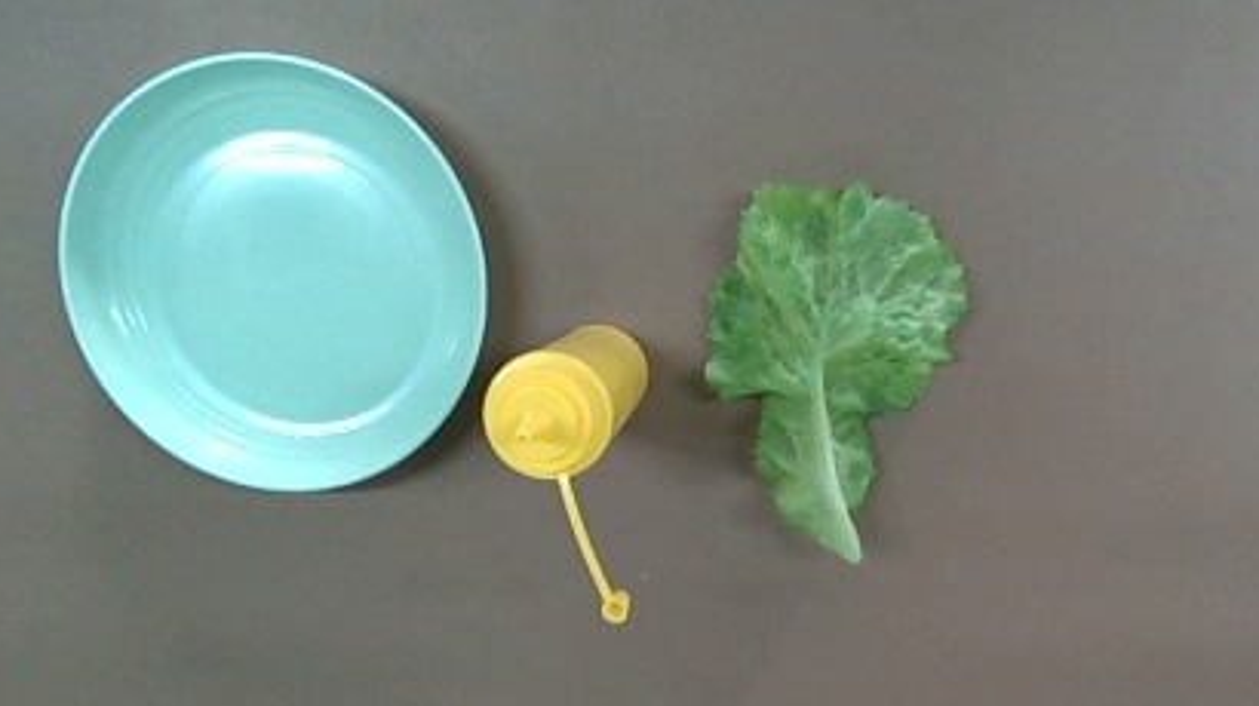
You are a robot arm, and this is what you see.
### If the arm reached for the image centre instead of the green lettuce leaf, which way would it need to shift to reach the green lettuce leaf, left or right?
Right

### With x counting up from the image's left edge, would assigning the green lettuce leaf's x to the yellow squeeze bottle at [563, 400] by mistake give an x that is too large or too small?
Too large

